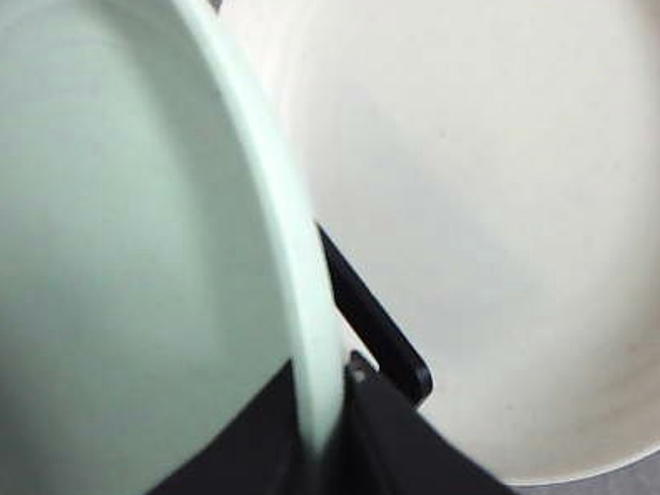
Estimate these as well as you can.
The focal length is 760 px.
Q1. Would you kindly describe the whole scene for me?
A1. A pale green, round dish fills the left side of this close-up view, with its rim curving down through the middle. Behind it on the right is a larger-looking expanse of an off-white round dish with a few tiny dark specks. Black parts, probably the gripper's, show near the green rim at the bottom, and a little grey surface is visible in the lower right corner.

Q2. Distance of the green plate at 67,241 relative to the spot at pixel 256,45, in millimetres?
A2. Straight-line distance, the spot at pixel 256,45 to the green plate at 67,241: 118 millimetres.

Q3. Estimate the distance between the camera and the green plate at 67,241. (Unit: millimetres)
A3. Along the camera's viewing axis, the green plate at 67,241 is 177 millimetres out.

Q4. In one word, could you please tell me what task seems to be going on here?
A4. Stacking

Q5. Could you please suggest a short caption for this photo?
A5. Pale green dish over a white one

